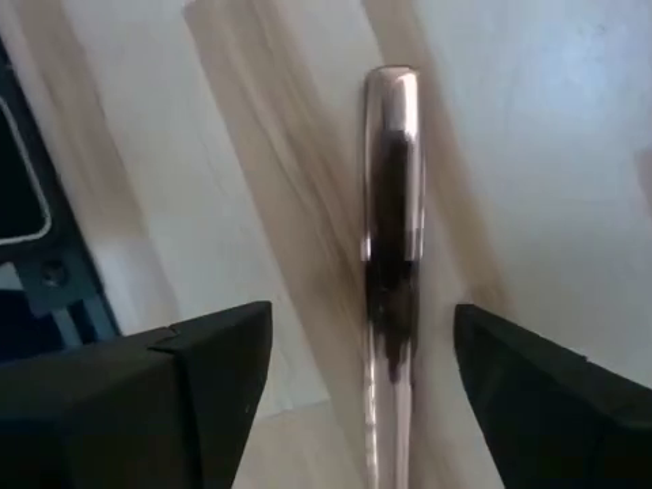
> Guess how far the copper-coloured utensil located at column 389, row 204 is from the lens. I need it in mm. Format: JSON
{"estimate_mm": 97}
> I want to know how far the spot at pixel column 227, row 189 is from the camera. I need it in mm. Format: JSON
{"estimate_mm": 107}
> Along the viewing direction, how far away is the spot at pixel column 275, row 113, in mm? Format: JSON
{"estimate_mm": 102}
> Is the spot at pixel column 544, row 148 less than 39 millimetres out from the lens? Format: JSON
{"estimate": false}
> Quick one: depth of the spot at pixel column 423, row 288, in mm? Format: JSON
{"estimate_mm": 102}
